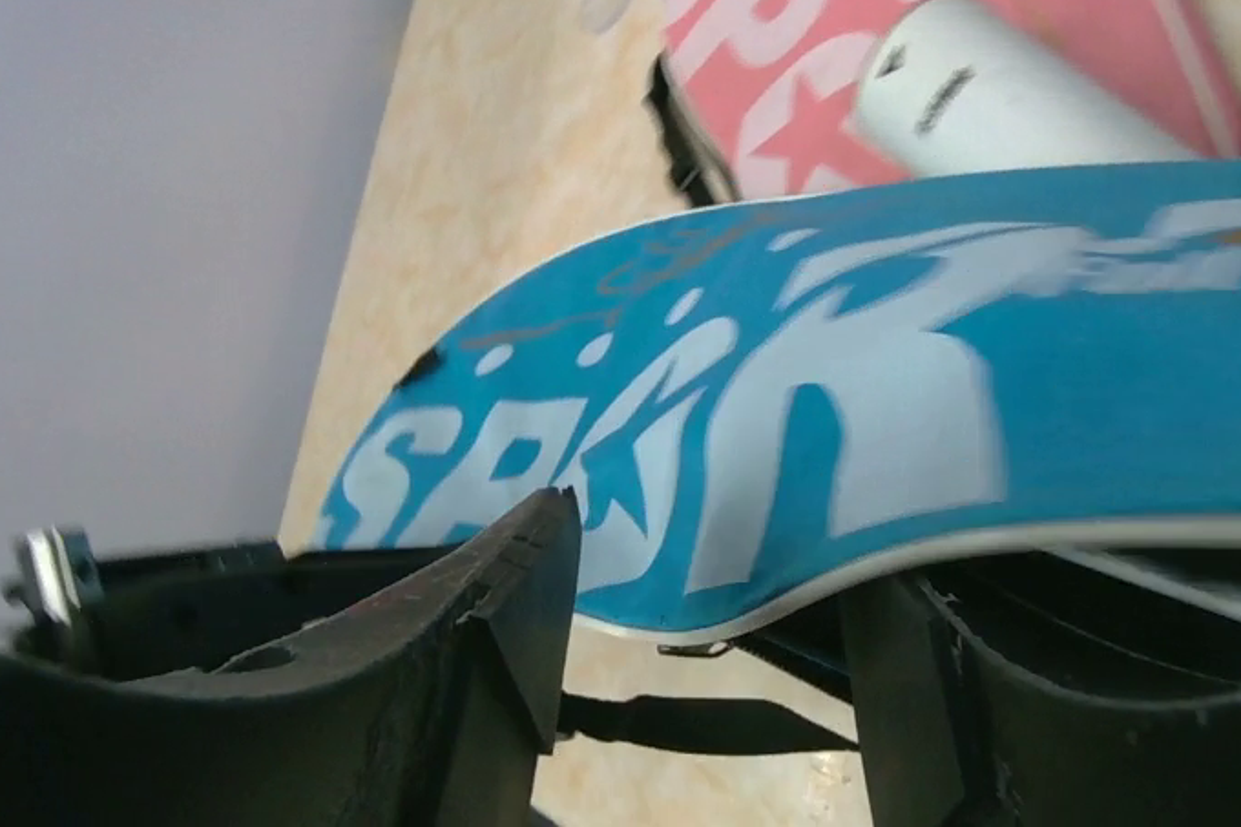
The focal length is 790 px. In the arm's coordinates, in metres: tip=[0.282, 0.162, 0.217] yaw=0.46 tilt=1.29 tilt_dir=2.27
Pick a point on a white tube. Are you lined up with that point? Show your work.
White tube: pixel (975, 104)
Where the gripper would land if lowered vertically: (706, 504)
Gap right in the picture ≈ 0.024 m
Gap up in the picture ≈ 0.151 m
Picture right, in the arm's axes = (cos(yaw), sin(yaw)) = (cos(0.46), sin(0.46)) = (0.896, 0.444)
Picture up, in the arm's axes = (-sin(yaw), cos(yaw)) = (-0.444, 0.896)
Move = gap right × picture right + gap up × picture up = 0.024 × (0.896, 0.444) + 0.151 × (-0.444, 0.896) = (-0.046, 0.146) m
Target = tip + move = (0.282, 0.162) + (-0.046, 0.146) = (0.236, 0.308) m
Distance to move = √((-0.046)² + 0.146²) = 0.153 m
Lined up (within 0.02 m)? 0.153 ≥ 0.02, so no
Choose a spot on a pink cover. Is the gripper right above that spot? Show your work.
Pink cover: pixel (782, 15)
Where the gripper would land if lowered vertically: (706, 504)
Gap right in the picture ≈ -0.085 m, ignoring height (the point only appears right of the landing spot because of the viewpoint)
Gap up in the picture ≈ 0.294 m
Picture right, in the arm's axes = (cos(yaw), sin(yaw)) = (cos(0.46), sin(0.46)) = (0.896, 0.444)
Picture up, in the arm's axes = (-sin(yaw), cos(yaw)) = (-0.444, 0.896)
Move = gap right × picture right + gap up × picture up = -0.085 × (0.896, 0.444) + 0.294 × (-0.444, 0.896) = (-0.207, 0.226) m
Target = tip + move = (0.282, 0.162) + (-0.207, 0.226) = (0.075, 0.388) m
Distance to move = √((-0.207)² + 0.226²) = 0.306 m
Lined up (within 0.02 m)? 0.306 ≥ 0.02, so no
